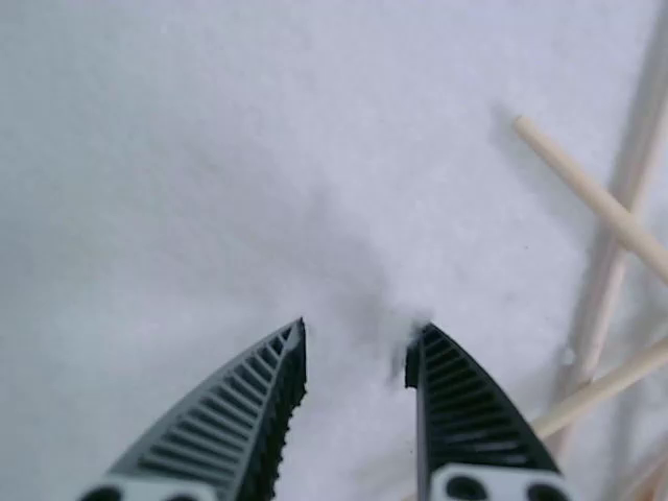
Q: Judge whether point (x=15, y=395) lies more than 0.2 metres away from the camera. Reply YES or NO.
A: NO
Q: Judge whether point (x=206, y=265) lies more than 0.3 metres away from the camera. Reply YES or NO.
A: NO
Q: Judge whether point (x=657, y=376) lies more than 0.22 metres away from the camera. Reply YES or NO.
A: NO
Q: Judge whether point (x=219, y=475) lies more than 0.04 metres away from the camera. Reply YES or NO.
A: YES
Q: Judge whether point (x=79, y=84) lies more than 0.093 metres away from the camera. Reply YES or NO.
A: YES
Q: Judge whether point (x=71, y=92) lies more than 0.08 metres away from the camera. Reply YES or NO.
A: YES
